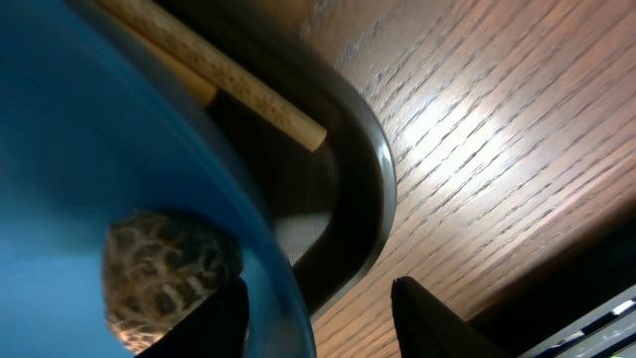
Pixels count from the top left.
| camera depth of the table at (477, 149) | 10.0 centimetres |
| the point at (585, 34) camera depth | 8.5 centimetres |
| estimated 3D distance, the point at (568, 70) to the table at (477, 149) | 3.2 centimetres |
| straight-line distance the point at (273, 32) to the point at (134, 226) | 6.1 centimetres |
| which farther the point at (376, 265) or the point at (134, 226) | the point at (376, 265) |
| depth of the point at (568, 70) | 8.9 centimetres |
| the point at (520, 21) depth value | 8.3 centimetres |
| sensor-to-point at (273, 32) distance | 7.9 centimetres |
